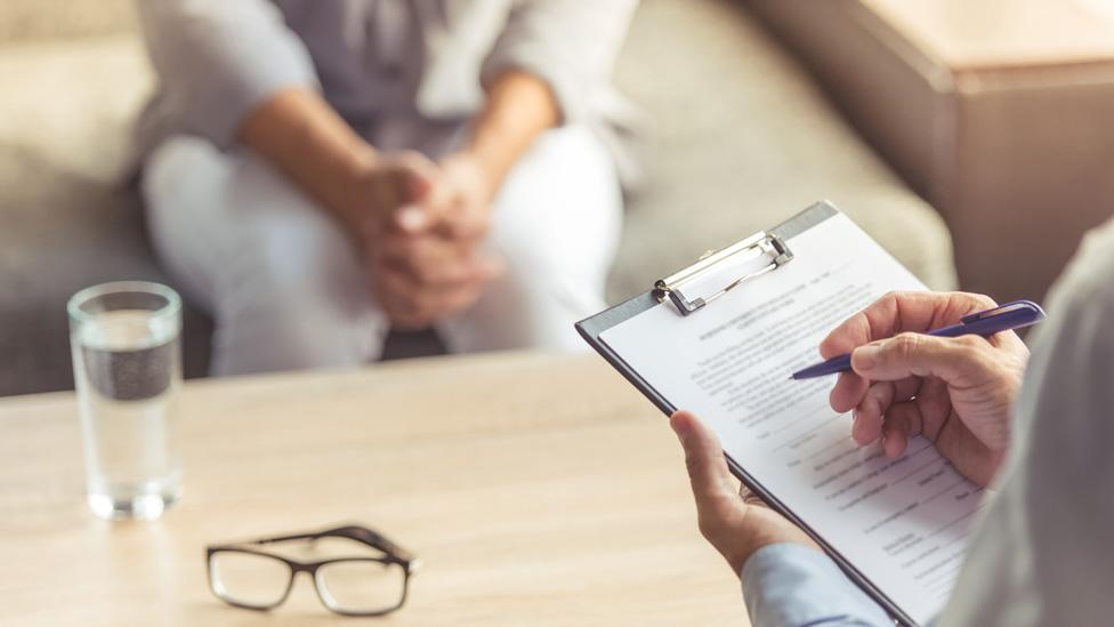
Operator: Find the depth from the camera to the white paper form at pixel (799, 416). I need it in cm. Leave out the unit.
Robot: 119.9
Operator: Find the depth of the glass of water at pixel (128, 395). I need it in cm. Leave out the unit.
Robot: 139.5
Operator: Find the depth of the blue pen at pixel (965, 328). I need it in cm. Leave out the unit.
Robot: 117.0
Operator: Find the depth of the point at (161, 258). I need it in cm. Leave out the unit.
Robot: 199.2
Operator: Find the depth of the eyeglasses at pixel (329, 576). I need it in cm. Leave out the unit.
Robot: 133.9
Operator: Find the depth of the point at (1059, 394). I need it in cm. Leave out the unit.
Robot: 80.7
